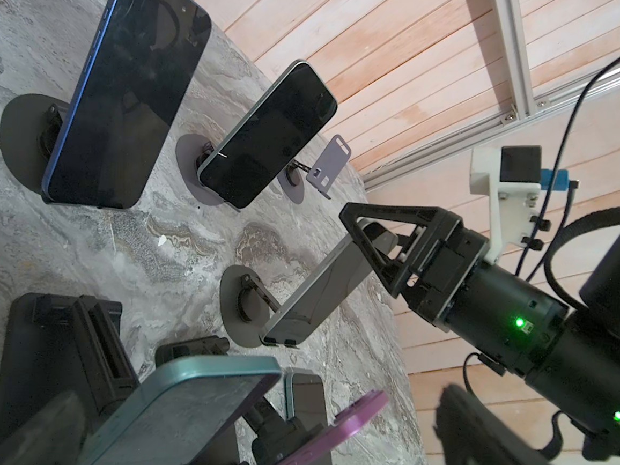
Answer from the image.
(1) Relative to the gripper, is the teal phone seen at column 177, row 405 on the left? Answer yes or no.
Solution: Yes.
(2) State the up/down offset of the teal phone seen at column 177, row 405 from the gripper's pointing line in the gripper frame. Answer in cm. Round it.
Solution: Down 3 cm.
